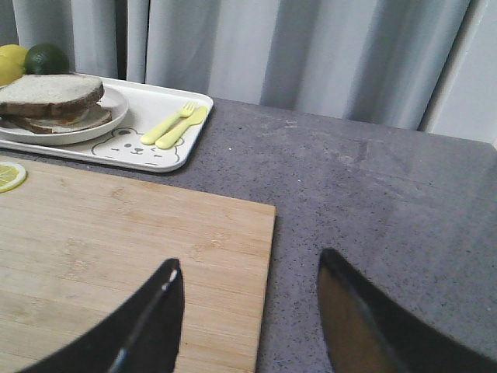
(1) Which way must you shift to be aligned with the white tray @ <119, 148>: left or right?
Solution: left
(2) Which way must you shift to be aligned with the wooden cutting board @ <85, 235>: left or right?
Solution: left
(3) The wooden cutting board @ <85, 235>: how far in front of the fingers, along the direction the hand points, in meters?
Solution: 0.217 m
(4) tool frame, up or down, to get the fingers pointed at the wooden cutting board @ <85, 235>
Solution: down
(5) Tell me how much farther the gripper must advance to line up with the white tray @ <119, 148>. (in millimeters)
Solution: 403 mm
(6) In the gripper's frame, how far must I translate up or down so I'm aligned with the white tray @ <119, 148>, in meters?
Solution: 0.074 m down
